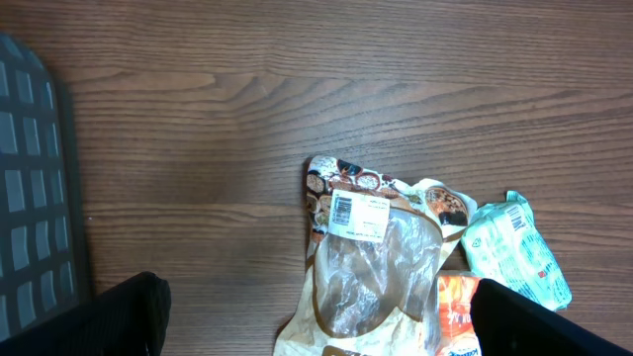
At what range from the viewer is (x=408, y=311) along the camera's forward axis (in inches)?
10.70

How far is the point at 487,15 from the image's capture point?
32.3 centimetres

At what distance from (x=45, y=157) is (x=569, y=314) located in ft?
1.683

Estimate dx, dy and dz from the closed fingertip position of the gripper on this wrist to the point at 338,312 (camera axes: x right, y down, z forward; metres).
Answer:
(0.019, 0.085, 0.190)

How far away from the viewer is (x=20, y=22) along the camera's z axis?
0.282m

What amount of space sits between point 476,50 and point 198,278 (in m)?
0.356

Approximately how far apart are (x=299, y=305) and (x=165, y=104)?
0.229m

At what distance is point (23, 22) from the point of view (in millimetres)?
282

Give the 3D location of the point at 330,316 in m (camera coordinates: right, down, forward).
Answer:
(0.011, 0.123, 0.286)

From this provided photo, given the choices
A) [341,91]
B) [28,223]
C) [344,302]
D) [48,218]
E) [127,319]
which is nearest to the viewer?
[127,319]

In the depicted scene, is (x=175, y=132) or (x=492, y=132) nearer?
(x=175, y=132)

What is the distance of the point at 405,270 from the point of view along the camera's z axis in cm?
27.3

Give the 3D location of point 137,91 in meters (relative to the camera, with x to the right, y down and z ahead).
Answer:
(-0.166, -0.081, 0.293)

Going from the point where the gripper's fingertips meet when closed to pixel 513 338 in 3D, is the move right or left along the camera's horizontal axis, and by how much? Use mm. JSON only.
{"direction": "right", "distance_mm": 49}

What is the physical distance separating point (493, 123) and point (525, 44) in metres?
0.088

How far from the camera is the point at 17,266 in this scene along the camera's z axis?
0.641 ft

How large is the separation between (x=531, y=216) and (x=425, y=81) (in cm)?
17.0

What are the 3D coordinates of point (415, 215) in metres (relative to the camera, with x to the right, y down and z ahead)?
(0.083, 0.031, 0.273)

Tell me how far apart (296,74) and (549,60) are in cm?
26.4

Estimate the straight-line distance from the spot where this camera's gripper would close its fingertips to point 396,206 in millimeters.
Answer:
189

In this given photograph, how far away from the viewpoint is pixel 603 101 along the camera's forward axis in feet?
1.112

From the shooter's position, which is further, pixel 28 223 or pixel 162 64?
pixel 162 64

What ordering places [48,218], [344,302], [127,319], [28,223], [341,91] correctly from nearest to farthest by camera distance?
[127,319], [28,223], [48,218], [344,302], [341,91]

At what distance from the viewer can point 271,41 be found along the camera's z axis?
0.303 metres

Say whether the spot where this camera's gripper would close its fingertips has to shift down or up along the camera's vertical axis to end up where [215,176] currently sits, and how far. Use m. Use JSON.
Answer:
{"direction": "up", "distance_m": 0.036}

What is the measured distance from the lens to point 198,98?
0.981 ft

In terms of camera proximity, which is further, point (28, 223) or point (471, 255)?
point (471, 255)
